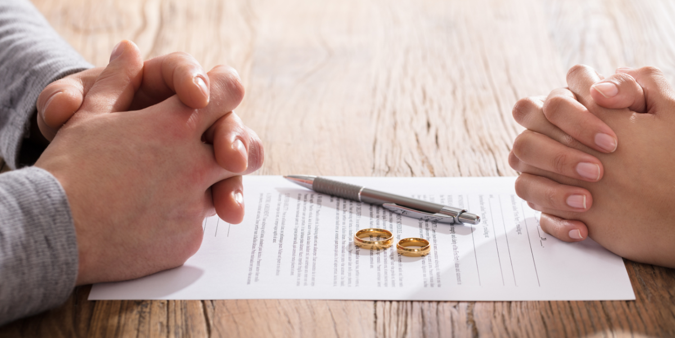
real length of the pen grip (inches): 1.2
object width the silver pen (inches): 0.4
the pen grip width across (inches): 0.4
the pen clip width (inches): 0.2
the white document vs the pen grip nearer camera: white document
